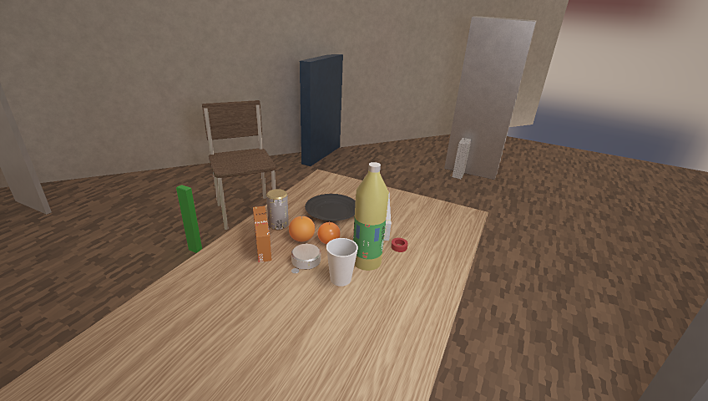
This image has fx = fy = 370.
**Please report the distance between the lens and the surface at x=326, y=197.**
1.41 m

**How far does the plate at pixel x=331, y=206 lie from the point of view of this shot?**
1.37 m

**Which one is less deep in the scene, the can at pixel x=305, y=256 or the surface at x=689, y=339?**
The can at pixel x=305, y=256

**distance from camera to the surface at x=286, y=204?**
1.21 m

